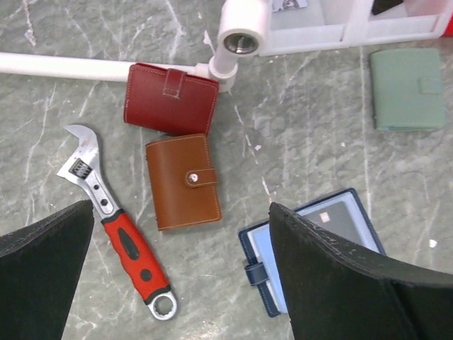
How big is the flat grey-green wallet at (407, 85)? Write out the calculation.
True size: about 10.6 cm
Endpoints: (404, 49), (411, 130)
Size in pixels = sqrt((411 - 404)^2 + (130 - 49)^2) = 81 px
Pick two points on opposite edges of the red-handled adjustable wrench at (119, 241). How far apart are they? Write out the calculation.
True size: about 21.8 cm
Endpoints: (75, 151), (159, 320)
Size in pixels = sqrt((159 - 75)^2 + (320 - 151)^2) = 189 px
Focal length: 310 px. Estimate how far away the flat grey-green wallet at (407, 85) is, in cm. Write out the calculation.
Depth = focal length * true size / size in pixels = 310 * 10.6 / 81 = 40.6 cm
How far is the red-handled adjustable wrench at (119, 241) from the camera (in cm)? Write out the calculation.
Depth = focal length * true size / size in pixels = 310 * 21.8 / 189 = 35.8 cm
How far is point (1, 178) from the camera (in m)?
0.373
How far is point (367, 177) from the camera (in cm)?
38.5
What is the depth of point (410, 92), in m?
0.376
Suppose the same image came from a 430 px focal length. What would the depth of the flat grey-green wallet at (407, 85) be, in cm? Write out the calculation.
Depth = focal length * true size / size in pixels = 430 * 10.6 / 81 = 56.3 cm
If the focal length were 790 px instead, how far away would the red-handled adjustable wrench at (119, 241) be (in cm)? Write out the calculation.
Depth = focal length * true size / size in pixels = 790 * 21.8 / 189 = 91.1 cm
